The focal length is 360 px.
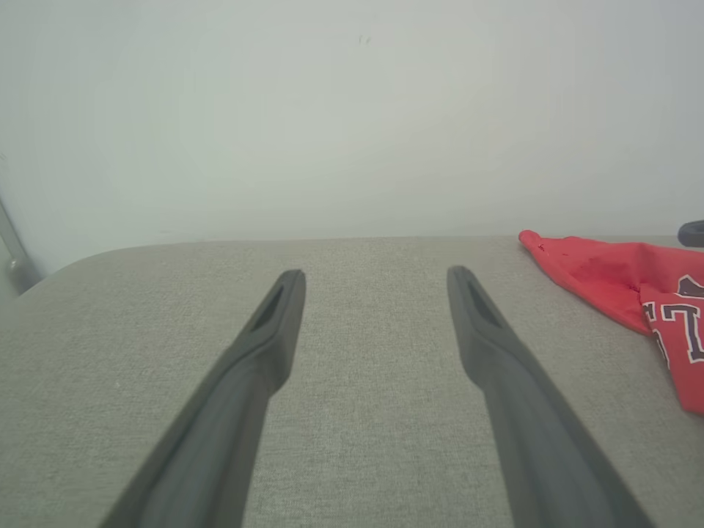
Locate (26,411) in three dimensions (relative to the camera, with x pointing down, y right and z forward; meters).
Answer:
(0.104, -0.228, 0.266)

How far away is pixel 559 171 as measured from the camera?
62.1 centimetres

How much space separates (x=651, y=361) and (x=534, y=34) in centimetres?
51.3

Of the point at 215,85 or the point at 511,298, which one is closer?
the point at 511,298

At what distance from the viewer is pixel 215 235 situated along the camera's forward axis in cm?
69.5

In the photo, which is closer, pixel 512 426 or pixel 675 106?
pixel 512 426

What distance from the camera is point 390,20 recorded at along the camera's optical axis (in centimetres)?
51.8

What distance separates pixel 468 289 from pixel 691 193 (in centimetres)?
86.6

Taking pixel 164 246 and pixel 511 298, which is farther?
pixel 164 246

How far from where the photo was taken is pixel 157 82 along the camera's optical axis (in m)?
0.57

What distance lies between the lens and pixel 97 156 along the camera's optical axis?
0.63 m

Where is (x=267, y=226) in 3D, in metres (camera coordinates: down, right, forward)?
(-0.069, -0.156, 0.684)

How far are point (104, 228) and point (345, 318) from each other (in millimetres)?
589

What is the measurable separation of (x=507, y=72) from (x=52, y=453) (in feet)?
2.26

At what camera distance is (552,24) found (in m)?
0.51

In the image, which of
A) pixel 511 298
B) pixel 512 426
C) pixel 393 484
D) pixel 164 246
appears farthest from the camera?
pixel 164 246

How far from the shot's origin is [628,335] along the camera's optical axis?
0.949 feet

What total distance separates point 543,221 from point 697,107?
13.47 inches

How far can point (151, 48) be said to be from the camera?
0.55m

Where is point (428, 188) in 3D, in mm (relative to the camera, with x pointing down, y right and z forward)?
(-137, 140, 641)

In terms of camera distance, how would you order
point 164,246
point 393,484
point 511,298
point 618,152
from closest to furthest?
point 393,484 → point 511,298 → point 164,246 → point 618,152

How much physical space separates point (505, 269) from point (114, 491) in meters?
0.38

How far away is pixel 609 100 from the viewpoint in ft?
1.83
